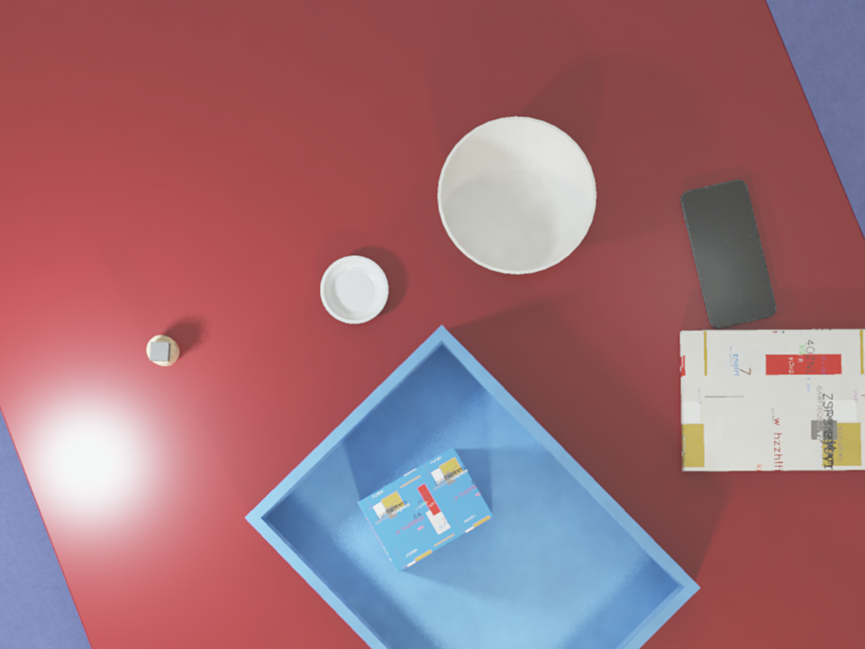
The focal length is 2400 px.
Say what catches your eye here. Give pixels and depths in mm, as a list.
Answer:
- box (425, 509): 2592 mm

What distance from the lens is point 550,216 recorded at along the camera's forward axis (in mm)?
2702

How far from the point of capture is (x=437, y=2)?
2728 mm

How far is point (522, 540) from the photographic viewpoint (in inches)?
105.32

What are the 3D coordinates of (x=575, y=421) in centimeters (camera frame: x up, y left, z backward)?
(-10.9, -16.0, -268.8)

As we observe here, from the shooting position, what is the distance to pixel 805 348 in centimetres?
266.7

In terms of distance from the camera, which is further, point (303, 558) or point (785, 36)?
point (785, 36)

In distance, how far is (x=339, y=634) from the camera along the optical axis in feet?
8.77

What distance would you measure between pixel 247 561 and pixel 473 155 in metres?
0.52

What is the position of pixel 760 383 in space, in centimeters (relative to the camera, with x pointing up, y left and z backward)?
(-6.6, -36.4, -266.4)

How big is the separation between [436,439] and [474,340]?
119 mm

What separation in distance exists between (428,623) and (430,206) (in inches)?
18.40

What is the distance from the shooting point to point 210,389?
2.69 metres

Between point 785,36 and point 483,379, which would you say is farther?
point 785,36

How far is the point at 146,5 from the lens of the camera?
8.960 feet

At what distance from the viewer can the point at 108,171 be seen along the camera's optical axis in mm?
2716

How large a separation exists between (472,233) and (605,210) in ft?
0.50
